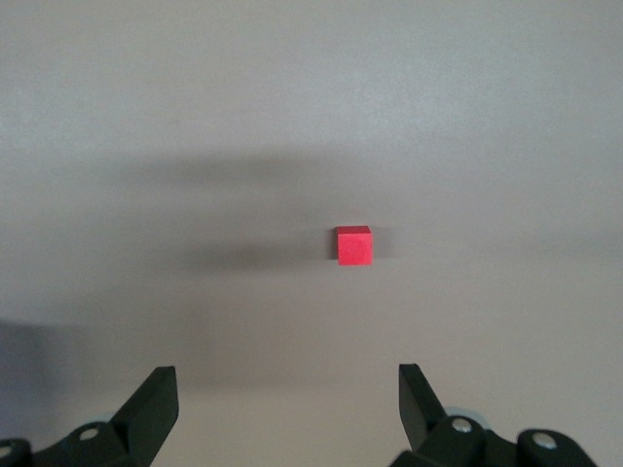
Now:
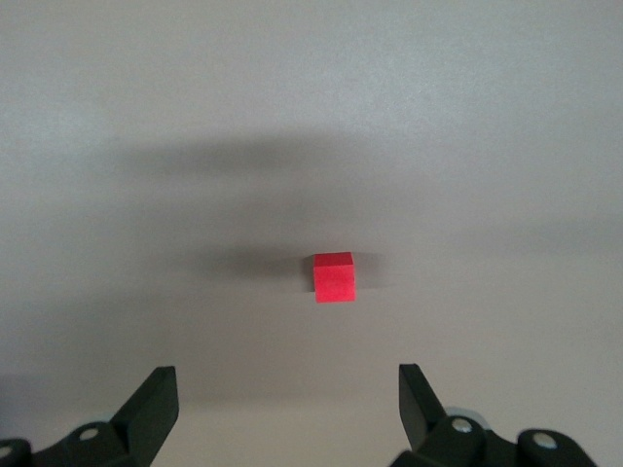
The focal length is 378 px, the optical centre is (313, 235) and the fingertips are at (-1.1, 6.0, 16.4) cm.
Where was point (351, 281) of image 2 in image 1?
[369, 248]
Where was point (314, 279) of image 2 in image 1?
[337, 246]
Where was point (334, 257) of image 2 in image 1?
[353, 229]
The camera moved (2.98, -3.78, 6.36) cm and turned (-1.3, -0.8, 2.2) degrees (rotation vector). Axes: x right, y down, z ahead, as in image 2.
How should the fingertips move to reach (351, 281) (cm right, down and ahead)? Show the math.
Match in image 1: (369, 248)
Lens distortion: small
Corrected for the turn = (369, 248) rotated by (1.3, 0.8, -2.2) degrees = (375, 237)
Parallax in y = 237 - 281 = -44 px
Pixels from centre = 237 - 235 = 2 px
Depth = (focal length × move down - pixels from centre × move ahead) / parallax = (378 × (-3.78) - 2 × 6.36) / (-44) = (-1428.84 - 12.72) / (-44) = -1441.56 / (-44) = 32.8 cm
Right of the camera = (x - centre x) × depth / focal length = (351 - 313) × 32.8 / 378 = 3.3 cm
Down from the camera = (y - centre y) × depth / focal length = (281 - 235) × 32.8 / 378 = 4.0 cm
From the fingertips = (right, down, depth) - fingertips = (3.3, 4.0, 32.8) - (-1.1, 6.0, 16.4) = (4.4, -2.0, 16.4) cm
Would the fingertips close on that exact spot? no
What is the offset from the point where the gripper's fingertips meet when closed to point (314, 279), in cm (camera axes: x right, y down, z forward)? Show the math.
Match in image 1: (337, 246)
Lens distortion: small
Corrected for the turn = (337, 246) rotated by (1.3, 0.8, -2.2) degrees = (343, 236)
Parallax in y = 236 - 279 = -43 px
Pixels from centre = 236 - 235 = 1 px
Depth = (focal length × move down - pixels from centre × move ahead) / parallax = (378 × (-3.78) - 1 × 6.36) / (-43) = (-1428.84 - 6.36) / (-43) = -1435.2 / (-43) = 33.4 cm
Right of the camera = (x - centre x) × depth / focal length = (314 - 313) × 33.4 / 378 = 0.1 cm
Down from the camera = (y - centre y) × depth / focal length = (279 - 235) × 33.4 / 378 = 3.9 cm
From the fingertips = (right, down, depth) - fingertips = (0.1, 3.9, 33.4) - (-1.1, 6.0, 16.4) = (1.2, -2.1, 17.0) cm
Would the fingertips close on that exact spot? no
